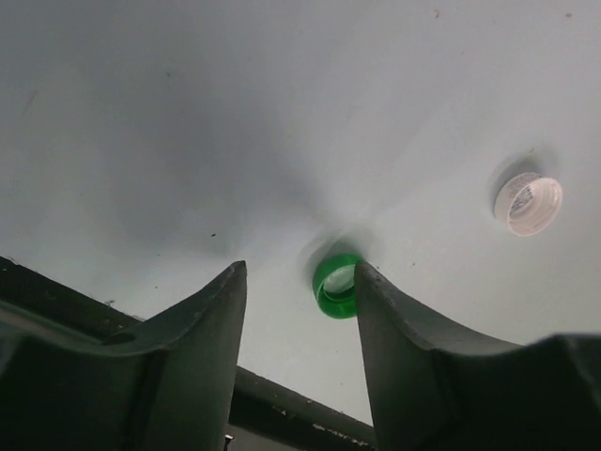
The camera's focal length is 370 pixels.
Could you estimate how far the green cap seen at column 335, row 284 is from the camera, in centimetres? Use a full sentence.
The distance between the lens and the green cap seen at column 335, row 284 is 17.4 centimetres.
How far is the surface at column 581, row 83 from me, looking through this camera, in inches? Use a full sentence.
The surface at column 581, row 83 lies at roughly 6.4 inches from the camera.
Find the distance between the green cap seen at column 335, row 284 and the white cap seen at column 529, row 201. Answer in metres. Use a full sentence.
The green cap seen at column 335, row 284 and the white cap seen at column 529, row 201 sit about 0.106 metres from each other.
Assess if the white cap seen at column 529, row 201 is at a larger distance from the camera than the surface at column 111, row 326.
yes
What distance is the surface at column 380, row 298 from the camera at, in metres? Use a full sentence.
The estimated depth of the surface at column 380, row 298 from the camera is 0.107 metres.
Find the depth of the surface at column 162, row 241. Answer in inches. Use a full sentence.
Relative to the camera, the surface at column 162, row 241 sits at a depth of 5.8 inches.
